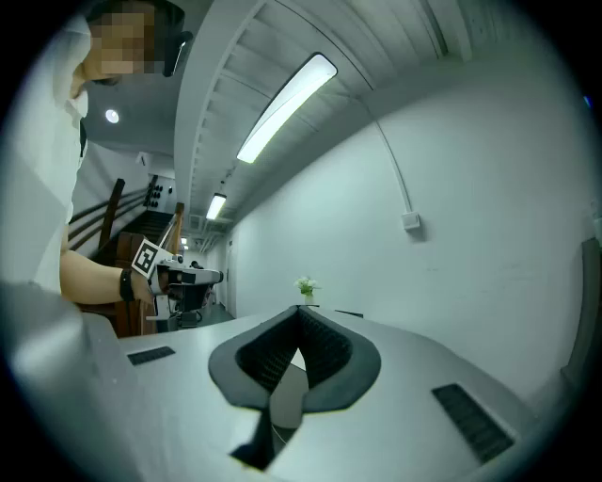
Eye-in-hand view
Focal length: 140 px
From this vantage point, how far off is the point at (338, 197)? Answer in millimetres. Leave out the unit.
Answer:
1066
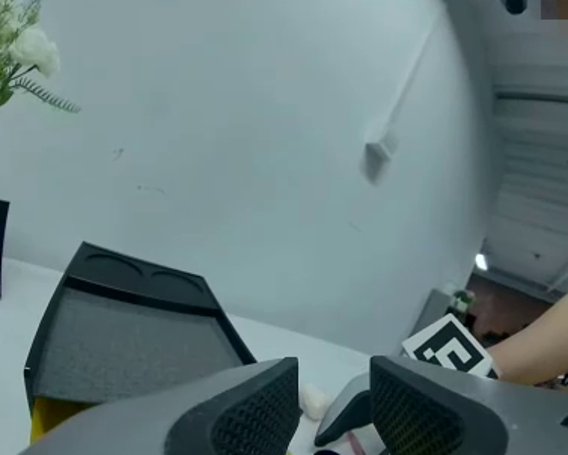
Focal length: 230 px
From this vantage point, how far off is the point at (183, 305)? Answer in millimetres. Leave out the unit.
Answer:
287
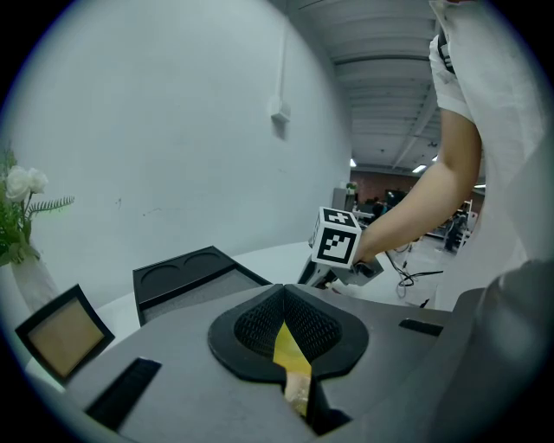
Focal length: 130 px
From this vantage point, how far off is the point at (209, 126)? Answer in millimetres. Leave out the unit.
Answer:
298
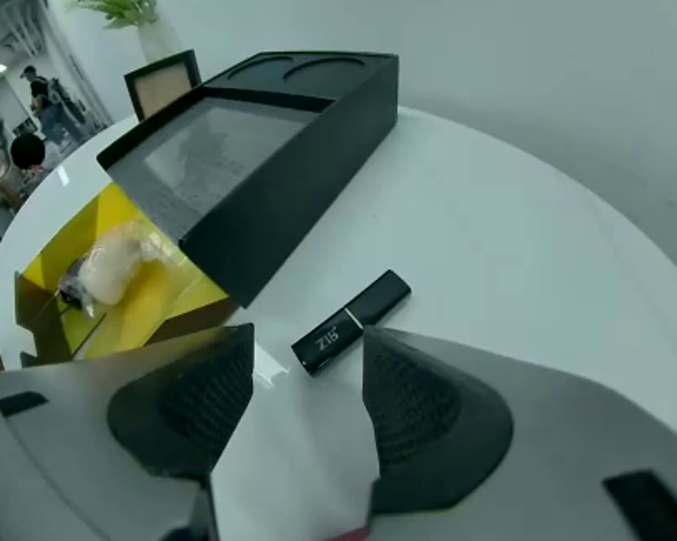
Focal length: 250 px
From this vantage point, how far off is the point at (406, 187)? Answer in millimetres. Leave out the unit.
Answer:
209
